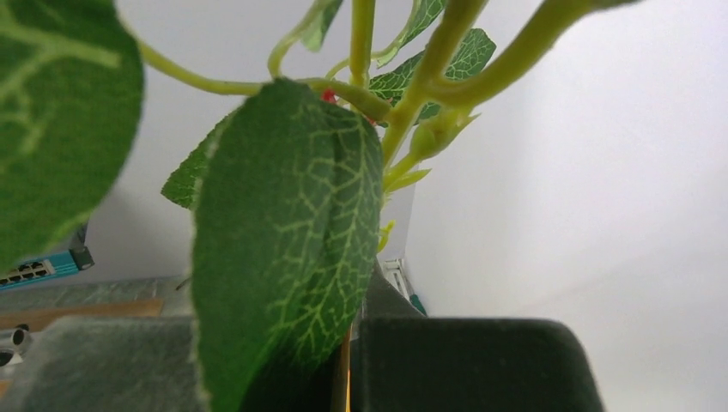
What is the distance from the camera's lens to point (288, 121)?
53 mm

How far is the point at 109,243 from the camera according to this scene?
828 millimetres

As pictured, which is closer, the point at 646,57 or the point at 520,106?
the point at 646,57

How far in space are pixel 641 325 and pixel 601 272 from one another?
5.8 cm

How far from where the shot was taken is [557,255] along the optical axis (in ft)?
1.39

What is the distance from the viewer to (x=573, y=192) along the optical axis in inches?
15.54

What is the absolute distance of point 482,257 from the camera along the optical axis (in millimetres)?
595

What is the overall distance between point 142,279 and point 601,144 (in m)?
0.97

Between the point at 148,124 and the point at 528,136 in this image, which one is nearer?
the point at 528,136

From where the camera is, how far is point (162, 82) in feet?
2.21

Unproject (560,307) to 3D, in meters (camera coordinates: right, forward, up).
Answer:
(0.217, 0.423, -0.118)

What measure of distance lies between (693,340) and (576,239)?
0.436 feet

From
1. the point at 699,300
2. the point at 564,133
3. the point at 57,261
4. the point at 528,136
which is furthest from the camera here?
the point at 57,261

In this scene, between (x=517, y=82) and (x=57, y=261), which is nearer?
(x=517, y=82)

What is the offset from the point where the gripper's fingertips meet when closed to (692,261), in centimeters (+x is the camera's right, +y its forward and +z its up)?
(25.1, 13.1, -2.5)

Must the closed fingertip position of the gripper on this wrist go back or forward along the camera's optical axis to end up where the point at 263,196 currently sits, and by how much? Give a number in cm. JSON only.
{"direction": "back", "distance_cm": 9.9}

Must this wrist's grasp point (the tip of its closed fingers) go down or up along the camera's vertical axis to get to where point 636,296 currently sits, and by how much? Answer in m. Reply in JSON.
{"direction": "down", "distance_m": 0.063}

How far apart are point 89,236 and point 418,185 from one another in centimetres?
74.1

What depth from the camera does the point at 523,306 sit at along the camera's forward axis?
0.49 metres

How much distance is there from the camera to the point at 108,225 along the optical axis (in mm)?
802

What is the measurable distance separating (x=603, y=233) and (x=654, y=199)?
6.2 centimetres

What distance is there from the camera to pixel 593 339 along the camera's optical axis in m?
0.38

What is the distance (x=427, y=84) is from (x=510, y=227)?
0.46 m

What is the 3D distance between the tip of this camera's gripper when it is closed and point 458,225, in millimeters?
553

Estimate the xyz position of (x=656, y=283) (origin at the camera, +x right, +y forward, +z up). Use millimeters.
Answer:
(238, 308, -66)

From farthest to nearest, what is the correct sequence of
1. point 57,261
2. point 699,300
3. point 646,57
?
point 57,261
point 646,57
point 699,300

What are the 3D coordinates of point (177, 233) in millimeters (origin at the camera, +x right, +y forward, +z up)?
(-445, 852, -68)
